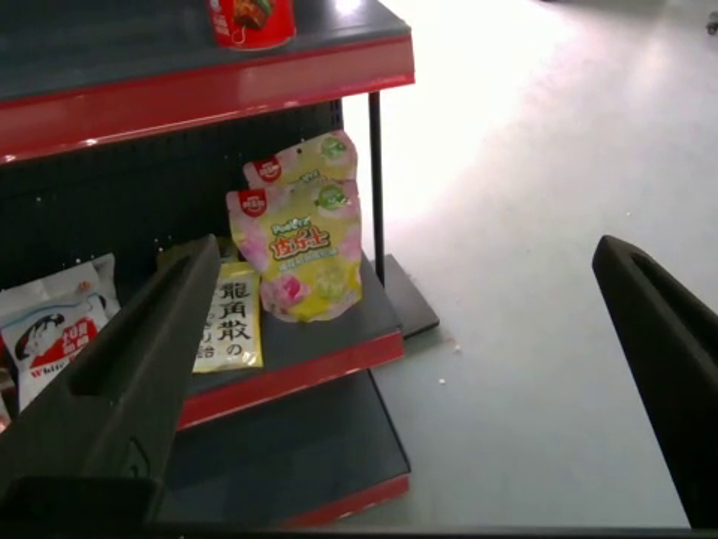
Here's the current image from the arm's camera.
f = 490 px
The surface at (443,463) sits 1.111 meters from the camera.
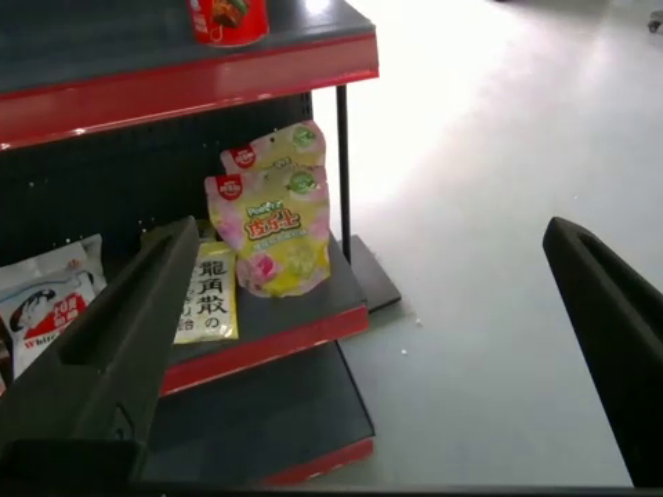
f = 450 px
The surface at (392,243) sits 1.526 meters from the camera.
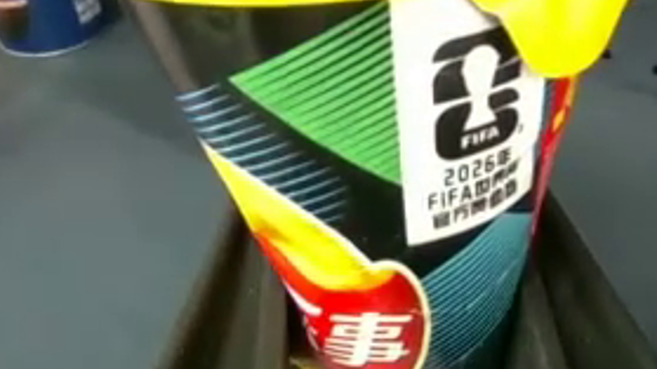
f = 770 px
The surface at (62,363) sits 0.269 meters from the camera.
